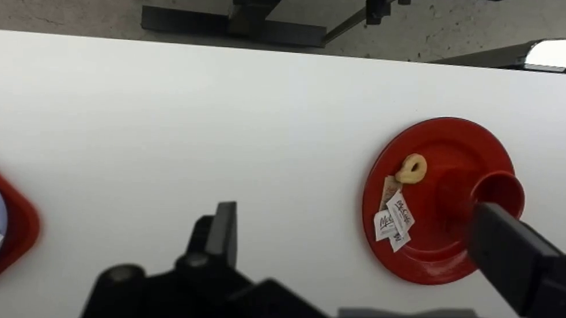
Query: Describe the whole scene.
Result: A white table is seen from above, with a red plate on the right holding a red cup, a small tan ring and some paper packets. Part of another red object shows at the left edge. Dark gripper parts are in the foreground, and a grey floor with dark metal pieces is visible beyond the table.
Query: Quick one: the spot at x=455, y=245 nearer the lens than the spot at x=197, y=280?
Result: no
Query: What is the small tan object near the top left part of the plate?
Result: A ring-shaped snack
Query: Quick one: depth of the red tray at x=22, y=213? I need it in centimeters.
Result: ~52.8 cm
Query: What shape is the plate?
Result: The plate is round.
